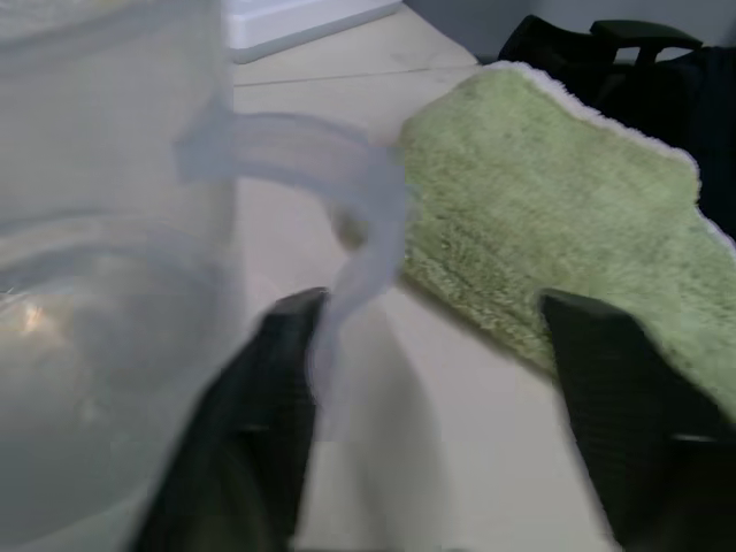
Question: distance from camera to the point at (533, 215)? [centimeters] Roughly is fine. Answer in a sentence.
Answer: Looking through the camera, the point at (533, 215) is about 17 cm away.

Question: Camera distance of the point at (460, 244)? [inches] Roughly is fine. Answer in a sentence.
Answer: The z-distance from the camera to the point at (460, 244) is 7 in.

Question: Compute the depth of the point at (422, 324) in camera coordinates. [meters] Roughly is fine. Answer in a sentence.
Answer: In camera coordinates, the point at (422, 324) has a depth of 0.17 m.

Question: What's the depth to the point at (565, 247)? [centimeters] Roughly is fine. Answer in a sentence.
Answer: The point at (565, 247) appears at a camera distance of 16 cm.

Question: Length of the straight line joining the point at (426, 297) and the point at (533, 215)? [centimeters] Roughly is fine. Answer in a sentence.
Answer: The segment joining the point at (426, 297) and the point at (533, 215) has a length of 5 cm.

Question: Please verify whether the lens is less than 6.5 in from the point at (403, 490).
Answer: yes

